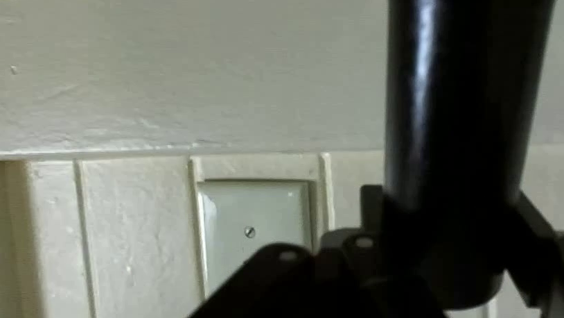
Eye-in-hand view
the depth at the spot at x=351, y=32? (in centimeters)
25.5 centimeters

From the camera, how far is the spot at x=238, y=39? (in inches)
11.0 inches

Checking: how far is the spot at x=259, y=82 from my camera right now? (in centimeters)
28.0 centimeters

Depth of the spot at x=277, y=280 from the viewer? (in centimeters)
11.0 centimeters

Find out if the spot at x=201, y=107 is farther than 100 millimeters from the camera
yes

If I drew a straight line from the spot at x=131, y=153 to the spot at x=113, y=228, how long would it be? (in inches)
2.5 inches

